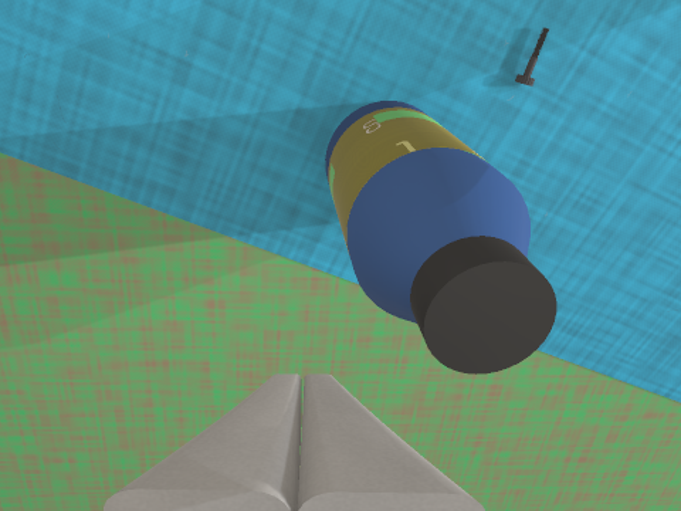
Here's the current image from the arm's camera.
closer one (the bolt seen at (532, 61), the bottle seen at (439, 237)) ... the bottle
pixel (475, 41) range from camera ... 21.0 centimeters
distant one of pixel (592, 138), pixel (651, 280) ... pixel (651, 280)
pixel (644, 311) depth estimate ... 28.2 centimeters
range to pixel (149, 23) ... 19.2 centimeters
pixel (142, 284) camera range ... 24.1 centimeters
